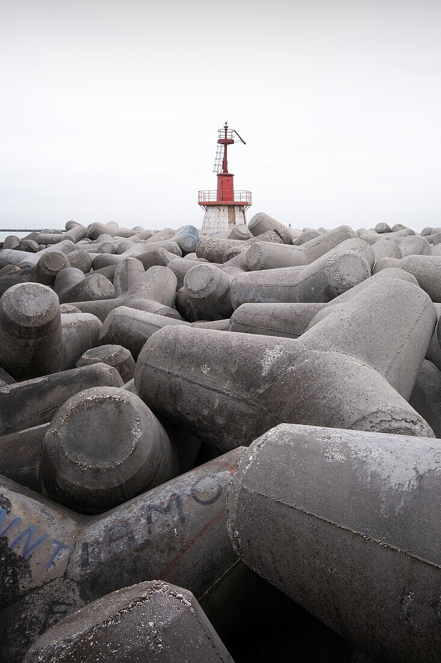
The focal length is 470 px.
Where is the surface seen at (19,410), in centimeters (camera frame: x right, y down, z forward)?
(-105, 41, 247)

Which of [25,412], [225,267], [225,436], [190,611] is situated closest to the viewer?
[190,611]

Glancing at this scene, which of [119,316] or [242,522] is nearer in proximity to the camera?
[242,522]

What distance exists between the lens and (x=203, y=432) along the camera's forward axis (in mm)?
2010

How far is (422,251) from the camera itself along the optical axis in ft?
17.5

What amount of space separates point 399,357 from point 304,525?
116 centimetres

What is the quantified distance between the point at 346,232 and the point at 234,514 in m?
4.08

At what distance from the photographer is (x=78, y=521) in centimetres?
167

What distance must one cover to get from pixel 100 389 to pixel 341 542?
110cm

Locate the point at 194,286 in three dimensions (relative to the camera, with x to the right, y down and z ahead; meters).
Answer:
(-0.21, -0.36, 3.75)

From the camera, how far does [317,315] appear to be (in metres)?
2.62

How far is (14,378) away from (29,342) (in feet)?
1.20

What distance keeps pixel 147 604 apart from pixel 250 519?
329mm

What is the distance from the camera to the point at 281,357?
6.17 ft

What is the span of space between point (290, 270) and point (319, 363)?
2106 millimetres

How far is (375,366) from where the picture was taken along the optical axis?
1.92m

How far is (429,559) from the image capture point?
938mm

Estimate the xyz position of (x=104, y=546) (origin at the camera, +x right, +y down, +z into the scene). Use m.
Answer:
(-0.37, 0.68, 1.50)

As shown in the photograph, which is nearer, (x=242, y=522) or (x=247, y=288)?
(x=242, y=522)

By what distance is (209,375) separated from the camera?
199 centimetres

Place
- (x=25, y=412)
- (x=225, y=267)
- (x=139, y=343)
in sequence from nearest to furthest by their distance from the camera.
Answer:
(x=25, y=412) → (x=139, y=343) → (x=225, y=267)

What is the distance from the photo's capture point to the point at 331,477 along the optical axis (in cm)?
112

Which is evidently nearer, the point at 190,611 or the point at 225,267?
the point at 190,611
